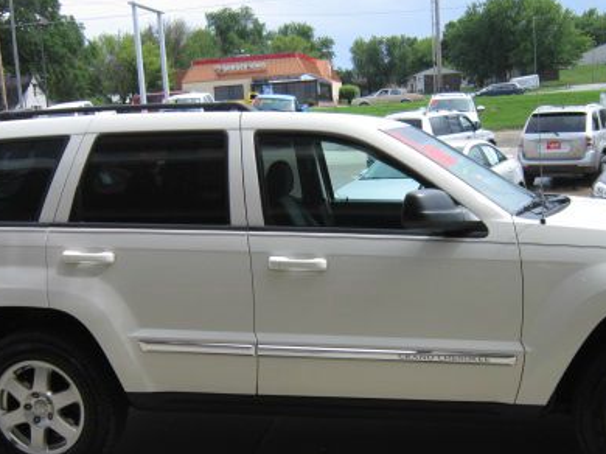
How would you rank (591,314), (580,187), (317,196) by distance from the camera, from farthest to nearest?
(580,187) → (317,196) → (591,314)

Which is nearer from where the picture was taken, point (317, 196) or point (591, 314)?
point (591, 314)

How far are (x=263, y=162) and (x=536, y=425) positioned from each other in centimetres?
230

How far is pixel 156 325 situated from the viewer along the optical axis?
3999 mm

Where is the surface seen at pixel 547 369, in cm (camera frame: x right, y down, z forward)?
(110, 64, 368)

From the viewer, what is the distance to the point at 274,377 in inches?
155

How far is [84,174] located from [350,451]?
6.78 feet

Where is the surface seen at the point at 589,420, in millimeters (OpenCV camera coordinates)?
(1304, 880, 3708)

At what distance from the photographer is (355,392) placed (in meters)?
3.87

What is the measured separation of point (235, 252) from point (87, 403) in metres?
1.12

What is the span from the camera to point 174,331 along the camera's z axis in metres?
3.98

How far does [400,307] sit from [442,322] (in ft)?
0.66

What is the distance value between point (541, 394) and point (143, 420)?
261cm

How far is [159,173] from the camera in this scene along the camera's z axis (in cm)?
411

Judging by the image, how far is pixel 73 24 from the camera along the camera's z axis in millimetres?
64698

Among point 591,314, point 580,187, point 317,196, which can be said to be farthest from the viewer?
point 580,187

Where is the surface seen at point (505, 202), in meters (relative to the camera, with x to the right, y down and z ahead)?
(0.97, -0.11, 3.96)

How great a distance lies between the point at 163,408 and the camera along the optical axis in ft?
13.5

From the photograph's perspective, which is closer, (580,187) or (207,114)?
(207,114)

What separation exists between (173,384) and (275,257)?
0.85m

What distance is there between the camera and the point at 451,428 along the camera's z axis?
4810 mm

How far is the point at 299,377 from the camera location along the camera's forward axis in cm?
390
